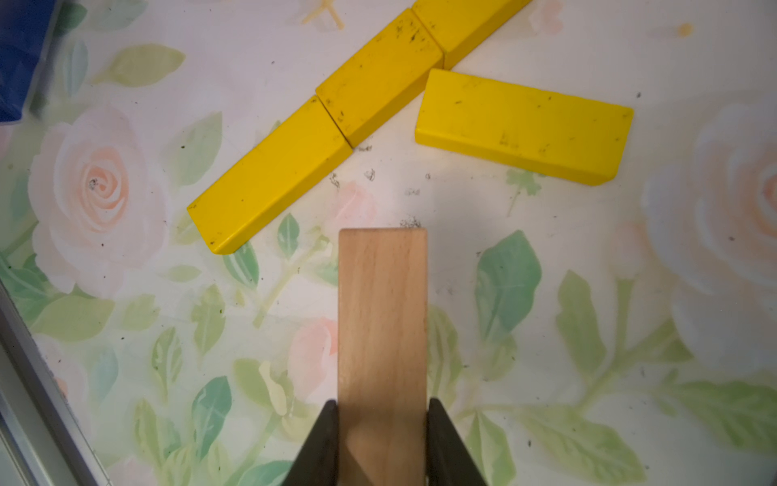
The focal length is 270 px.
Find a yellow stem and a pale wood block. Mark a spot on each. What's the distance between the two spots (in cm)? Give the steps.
Yellow stem: pixel (379, 84), depth: about 13.4 cm
Pale wood block: pixel (382, 303), depth: about 8.9 cm
Gap in the image plane: about 9.3 cm
Depth gap = 13.4 - 8.9 = 4.5 cm
Straight-line distance = sqrt(gap in the image plane^2 + depth gap^2) = sqrt(9.3^2 + 4.5^2) = 10.3 cm
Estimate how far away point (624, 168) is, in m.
0.131
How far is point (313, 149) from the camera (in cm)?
14.0
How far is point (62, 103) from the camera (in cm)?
17.6
